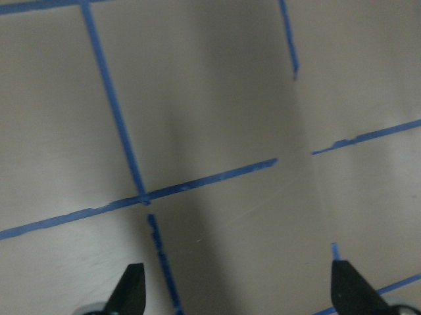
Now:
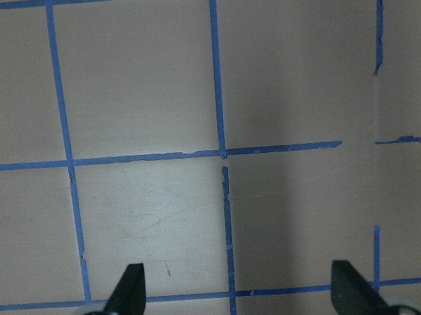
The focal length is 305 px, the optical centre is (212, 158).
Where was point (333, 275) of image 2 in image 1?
on the gripper
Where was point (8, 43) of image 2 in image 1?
out of view
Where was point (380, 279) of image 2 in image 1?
hidden
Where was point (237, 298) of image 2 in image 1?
out of view
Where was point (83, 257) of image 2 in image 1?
out of view
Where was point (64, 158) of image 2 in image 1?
out of view
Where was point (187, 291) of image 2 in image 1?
out of view
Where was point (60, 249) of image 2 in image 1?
out of view
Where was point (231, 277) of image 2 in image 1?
out of view
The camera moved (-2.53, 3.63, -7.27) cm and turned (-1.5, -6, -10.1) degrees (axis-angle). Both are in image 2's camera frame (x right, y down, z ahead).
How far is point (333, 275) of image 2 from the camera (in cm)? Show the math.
Match in image 1: it moves with the camera, so can't triangulate
Estimated depth ≈ 14.2 cm
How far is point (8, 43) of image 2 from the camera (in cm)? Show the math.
Match in image 1: out of view, so can't triangulate
Estimated depth ≈ 45.1 cm
